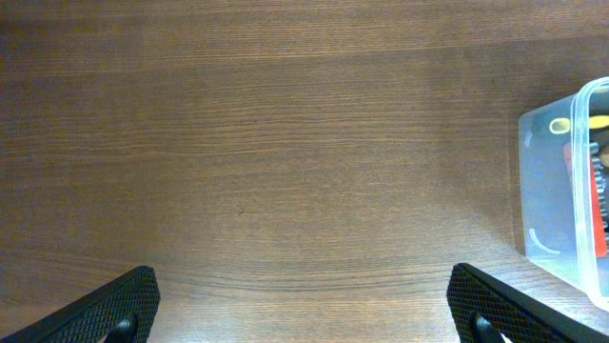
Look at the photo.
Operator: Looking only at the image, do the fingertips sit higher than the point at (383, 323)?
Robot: yes
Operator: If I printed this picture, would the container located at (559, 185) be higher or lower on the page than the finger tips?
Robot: higher
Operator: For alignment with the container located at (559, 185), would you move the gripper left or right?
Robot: right
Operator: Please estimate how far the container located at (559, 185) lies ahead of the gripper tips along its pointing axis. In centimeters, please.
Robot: 18.5
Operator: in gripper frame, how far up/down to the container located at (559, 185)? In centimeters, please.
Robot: down: 6.7
